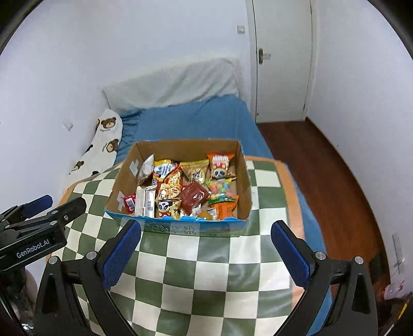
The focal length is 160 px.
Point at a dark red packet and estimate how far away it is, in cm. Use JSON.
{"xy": [193, 195], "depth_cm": 42.1}
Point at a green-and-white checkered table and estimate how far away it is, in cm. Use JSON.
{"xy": [206, 258], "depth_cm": 35.8}
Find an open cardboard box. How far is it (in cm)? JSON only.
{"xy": [188, 146], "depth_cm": 48.4}
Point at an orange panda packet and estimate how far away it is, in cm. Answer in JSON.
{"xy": [220, 165], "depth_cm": 46.9}
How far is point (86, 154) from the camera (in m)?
1.102
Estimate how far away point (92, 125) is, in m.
1.263
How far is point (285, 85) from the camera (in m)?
1.615
